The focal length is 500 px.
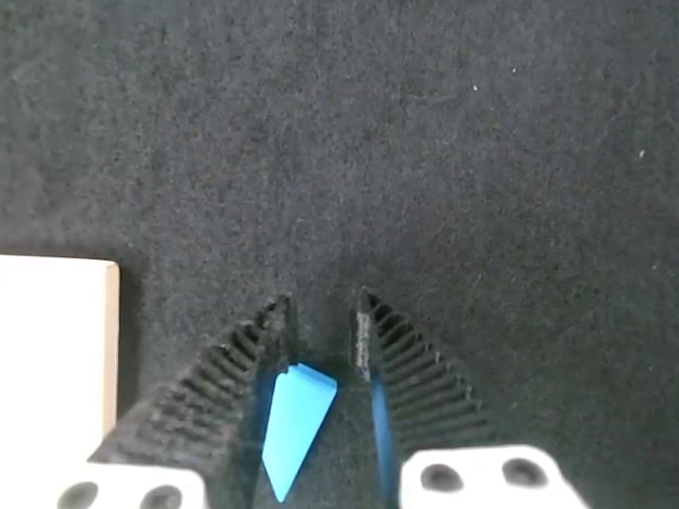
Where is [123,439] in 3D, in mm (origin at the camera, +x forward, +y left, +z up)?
(81, 34, -29)

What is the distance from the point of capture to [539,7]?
0.133 metres

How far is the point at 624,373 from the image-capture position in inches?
5.53

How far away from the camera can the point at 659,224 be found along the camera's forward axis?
0.137 m

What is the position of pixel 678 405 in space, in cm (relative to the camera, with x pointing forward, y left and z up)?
(14.1, -9.3, -4.2)

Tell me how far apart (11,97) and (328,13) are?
88mm

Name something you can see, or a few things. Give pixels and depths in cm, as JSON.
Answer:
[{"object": "small blue triangle", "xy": [294, 420], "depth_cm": 13.2}]

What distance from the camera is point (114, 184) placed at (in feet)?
0.449

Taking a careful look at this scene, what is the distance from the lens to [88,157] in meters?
0.136

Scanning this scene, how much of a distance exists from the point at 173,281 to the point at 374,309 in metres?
0.057

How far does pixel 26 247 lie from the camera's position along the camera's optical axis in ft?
0.453

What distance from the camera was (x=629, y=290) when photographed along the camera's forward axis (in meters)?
0.139

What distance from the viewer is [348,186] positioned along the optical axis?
137 mm

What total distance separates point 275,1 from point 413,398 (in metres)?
0.106

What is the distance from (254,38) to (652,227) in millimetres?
118
